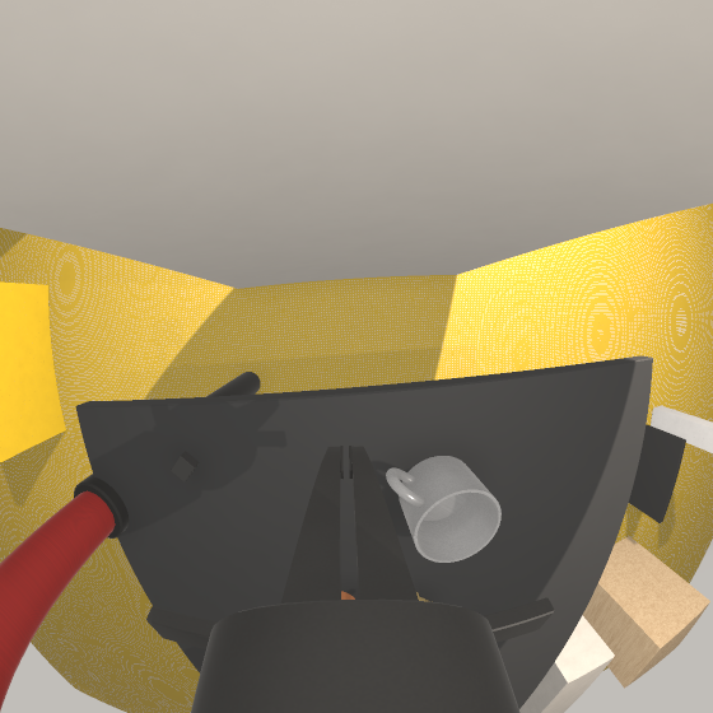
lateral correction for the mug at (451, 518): 121 mm to the right.
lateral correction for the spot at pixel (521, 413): 202 mm to the right.
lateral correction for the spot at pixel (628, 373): 397 mm to the right.
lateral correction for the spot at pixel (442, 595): 133 mm to the right.
